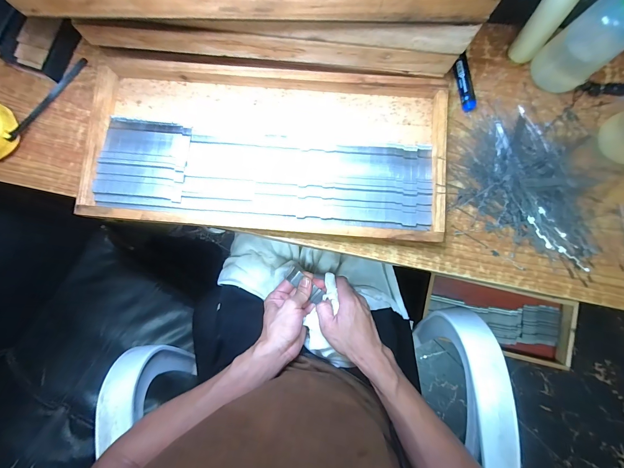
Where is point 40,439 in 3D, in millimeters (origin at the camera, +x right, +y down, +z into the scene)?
(-638, 484, 650)

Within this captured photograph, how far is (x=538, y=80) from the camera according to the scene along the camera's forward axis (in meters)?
0.358

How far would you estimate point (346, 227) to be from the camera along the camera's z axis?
0.324 meters

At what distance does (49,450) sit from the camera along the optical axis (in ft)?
2.124

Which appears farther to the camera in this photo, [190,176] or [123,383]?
[123,383]

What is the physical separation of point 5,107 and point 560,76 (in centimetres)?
69.8

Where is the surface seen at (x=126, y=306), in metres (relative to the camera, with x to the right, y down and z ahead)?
(-0.459, 0.180, 0.682)

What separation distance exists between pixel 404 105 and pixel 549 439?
134.1 cm

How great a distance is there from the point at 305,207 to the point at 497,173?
0.783 feet

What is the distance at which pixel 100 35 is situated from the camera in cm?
31.0

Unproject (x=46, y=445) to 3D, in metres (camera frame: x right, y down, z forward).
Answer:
(-0.622, 0.495, 0.646)

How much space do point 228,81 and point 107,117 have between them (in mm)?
159

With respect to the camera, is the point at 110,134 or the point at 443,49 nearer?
the point at 443,49

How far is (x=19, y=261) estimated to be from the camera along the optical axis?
0.709m

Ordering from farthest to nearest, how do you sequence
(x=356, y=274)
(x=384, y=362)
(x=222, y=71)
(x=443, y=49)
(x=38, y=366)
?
(x=38, y=366) → (x=356, y=274) → (x=384, y=362) → (x=222, y=71) → (x=443, y=49)

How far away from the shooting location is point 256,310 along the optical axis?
1.612 feet

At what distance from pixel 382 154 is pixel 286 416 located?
353mm

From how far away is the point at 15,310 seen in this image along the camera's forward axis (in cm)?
74.4

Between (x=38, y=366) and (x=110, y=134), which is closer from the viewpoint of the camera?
(x=110, y=134)

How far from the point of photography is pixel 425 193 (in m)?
0.338

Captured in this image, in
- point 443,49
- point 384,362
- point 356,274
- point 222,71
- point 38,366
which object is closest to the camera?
point 443,49

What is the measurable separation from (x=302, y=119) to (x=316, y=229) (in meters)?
0.143

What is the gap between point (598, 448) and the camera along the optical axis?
1.006 meters
